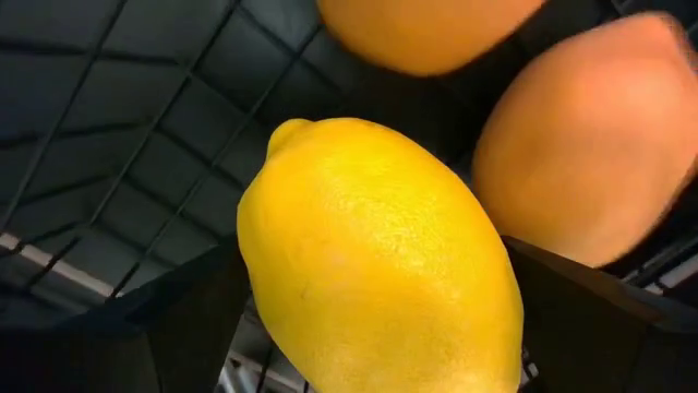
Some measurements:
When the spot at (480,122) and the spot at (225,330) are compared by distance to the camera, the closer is the spot at (225,330).
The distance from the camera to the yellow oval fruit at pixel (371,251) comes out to 7.4 cm.
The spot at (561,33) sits 12.7 cm from the camera.
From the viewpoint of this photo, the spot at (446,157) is 14.9 cm away.
